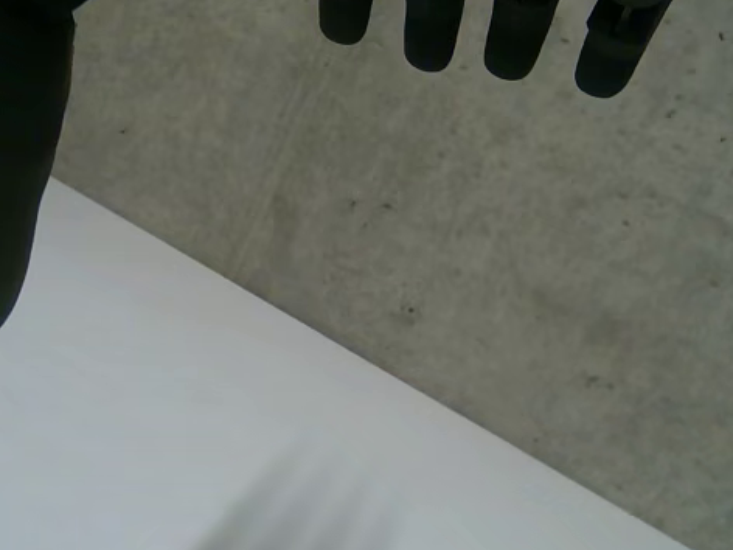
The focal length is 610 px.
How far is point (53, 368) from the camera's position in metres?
0.416

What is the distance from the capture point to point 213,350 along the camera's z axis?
55.7cm

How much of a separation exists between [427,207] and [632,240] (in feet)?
0.675

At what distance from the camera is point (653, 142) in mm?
608

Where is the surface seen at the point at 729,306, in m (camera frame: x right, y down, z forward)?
(0.348, 0.031, 0.614)

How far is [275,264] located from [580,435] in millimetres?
388

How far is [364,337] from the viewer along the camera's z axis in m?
0.714

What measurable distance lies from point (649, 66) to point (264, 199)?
418 millimetres

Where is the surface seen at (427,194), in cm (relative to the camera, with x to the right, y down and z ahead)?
(6.5, -8.6, 67.0)

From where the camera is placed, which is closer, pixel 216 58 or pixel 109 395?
pixel 109 395

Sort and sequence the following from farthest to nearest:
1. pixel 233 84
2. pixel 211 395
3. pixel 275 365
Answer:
pixel 233 84 > pixel 275 365 > pixel 211 395

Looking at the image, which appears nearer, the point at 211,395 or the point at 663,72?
the point at 211,395

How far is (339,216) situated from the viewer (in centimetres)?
69.9

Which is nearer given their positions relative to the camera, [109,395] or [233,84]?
[109,395]

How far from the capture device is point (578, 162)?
0.627 metres

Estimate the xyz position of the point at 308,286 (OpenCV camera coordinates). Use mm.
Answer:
(-69, 14, 722)

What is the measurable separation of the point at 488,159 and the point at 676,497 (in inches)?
15.88

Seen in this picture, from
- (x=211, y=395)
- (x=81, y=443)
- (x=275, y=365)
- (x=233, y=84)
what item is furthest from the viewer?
(x=233, y=84)

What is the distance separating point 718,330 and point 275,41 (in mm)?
549

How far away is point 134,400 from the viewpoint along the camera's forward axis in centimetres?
42.9

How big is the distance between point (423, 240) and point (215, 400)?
303 millimetres

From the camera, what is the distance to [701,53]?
58.6 cm

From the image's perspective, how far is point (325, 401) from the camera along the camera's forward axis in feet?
1.870
